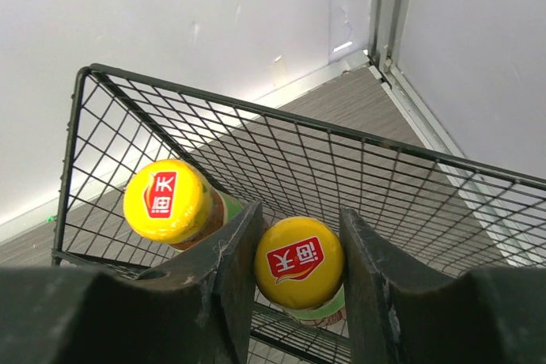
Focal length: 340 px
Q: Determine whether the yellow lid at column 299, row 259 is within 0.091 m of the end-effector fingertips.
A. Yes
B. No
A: A
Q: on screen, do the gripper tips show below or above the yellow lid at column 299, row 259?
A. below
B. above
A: B
